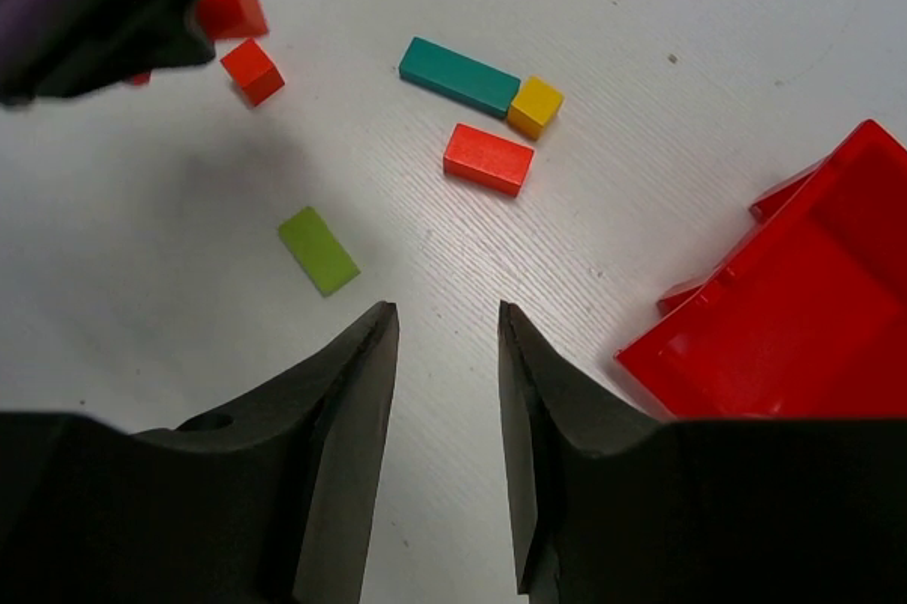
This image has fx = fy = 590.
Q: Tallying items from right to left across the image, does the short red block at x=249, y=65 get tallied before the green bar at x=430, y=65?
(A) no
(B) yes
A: A
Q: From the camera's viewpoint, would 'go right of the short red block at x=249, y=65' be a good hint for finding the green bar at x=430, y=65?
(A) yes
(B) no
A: A
